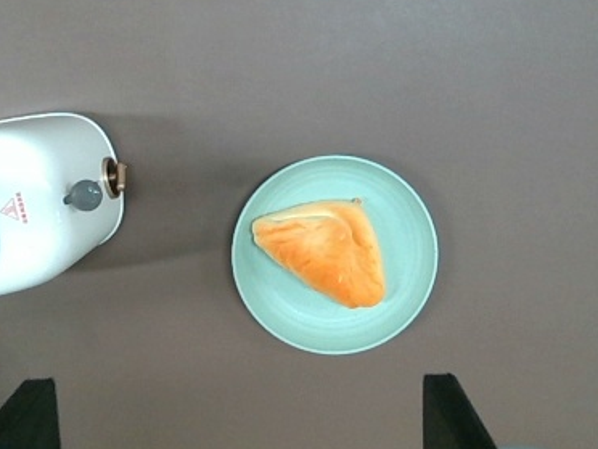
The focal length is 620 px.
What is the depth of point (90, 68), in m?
0.607
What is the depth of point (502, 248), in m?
0.619
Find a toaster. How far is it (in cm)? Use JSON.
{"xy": [47, 203], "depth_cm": 46.4}
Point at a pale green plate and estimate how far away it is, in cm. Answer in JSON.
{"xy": [304, 317], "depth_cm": 62.6}
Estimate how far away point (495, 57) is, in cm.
59.5
